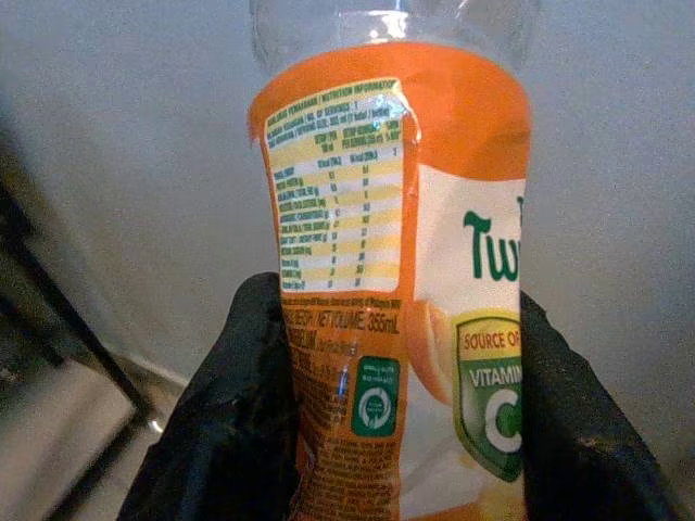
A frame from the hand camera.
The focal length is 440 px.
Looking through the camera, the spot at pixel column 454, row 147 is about 6.1 cm away.
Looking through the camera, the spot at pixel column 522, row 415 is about 6.9 cm away.
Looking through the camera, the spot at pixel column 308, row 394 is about 6.7 cm away.
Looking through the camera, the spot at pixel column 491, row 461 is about 6.3 cm away.
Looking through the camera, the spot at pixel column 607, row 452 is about 5.6 cm away.
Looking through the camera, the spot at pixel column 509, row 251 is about 6.6 cm away.
